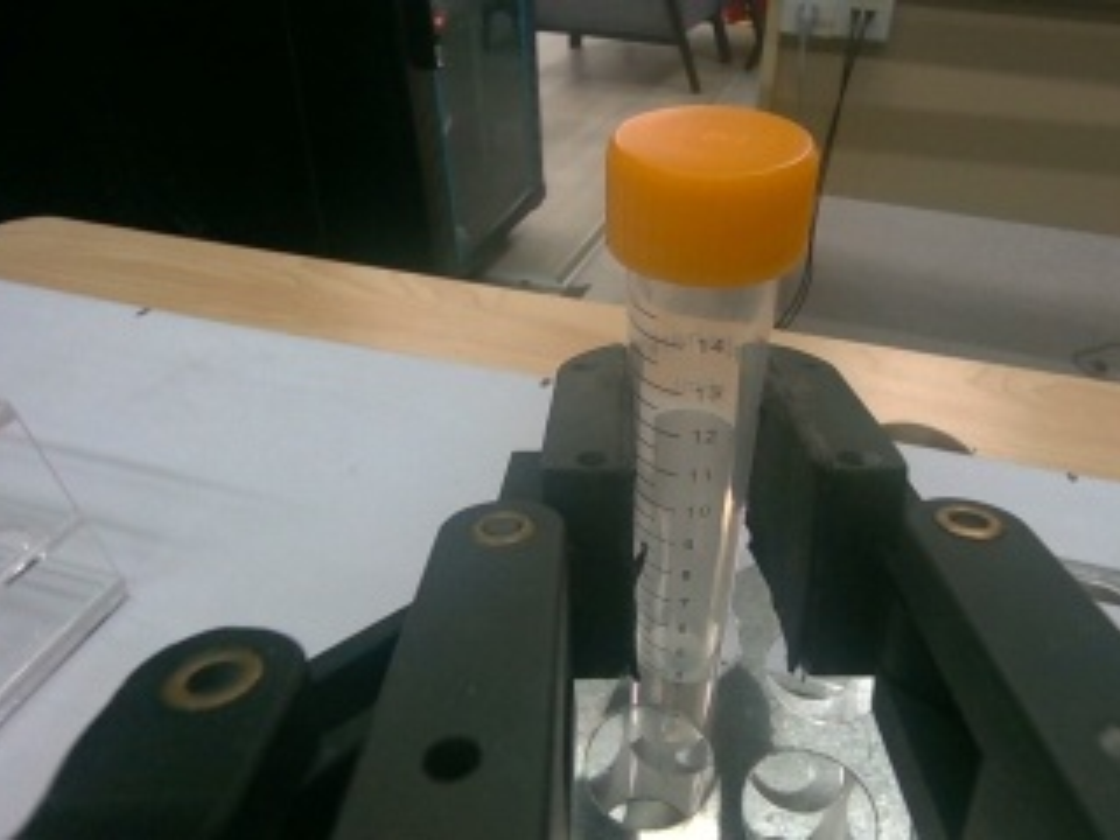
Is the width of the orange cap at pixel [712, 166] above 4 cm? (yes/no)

No

